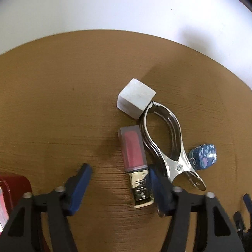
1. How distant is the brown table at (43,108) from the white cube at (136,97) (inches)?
5in
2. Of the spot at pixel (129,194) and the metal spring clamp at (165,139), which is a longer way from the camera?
the metal spring clamp at (165,139)
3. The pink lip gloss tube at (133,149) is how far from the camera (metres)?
0.11m
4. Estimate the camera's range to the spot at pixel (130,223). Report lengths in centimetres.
10cm
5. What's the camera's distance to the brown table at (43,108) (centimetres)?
13cm
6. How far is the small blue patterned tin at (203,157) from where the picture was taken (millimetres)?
124mm
